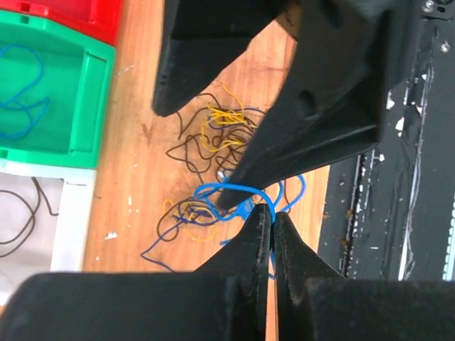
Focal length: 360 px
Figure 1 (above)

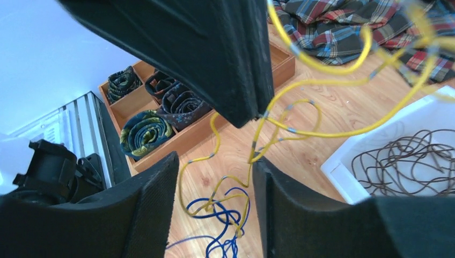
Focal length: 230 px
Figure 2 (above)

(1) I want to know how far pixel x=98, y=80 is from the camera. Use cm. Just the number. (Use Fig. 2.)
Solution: 58.5
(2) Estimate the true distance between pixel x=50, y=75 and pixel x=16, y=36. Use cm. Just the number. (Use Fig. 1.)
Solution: 4.8
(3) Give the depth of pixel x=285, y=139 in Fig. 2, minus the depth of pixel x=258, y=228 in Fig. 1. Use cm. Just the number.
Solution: 27.3
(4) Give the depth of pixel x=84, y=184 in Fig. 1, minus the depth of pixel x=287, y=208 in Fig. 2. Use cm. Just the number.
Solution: 29.1
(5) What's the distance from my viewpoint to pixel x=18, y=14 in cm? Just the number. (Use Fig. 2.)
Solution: 42.8
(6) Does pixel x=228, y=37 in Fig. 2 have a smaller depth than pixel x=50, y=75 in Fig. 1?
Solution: Yes
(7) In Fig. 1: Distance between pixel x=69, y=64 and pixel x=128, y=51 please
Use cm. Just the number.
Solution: 6.0
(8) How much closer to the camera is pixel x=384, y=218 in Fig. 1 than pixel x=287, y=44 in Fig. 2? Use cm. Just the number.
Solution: 8.7
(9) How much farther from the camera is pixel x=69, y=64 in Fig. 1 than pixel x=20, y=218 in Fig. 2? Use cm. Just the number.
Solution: 35.3
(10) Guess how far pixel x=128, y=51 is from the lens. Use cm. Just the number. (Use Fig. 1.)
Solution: 39.3
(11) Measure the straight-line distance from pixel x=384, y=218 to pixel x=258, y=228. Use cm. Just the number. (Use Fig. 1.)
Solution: 32.9
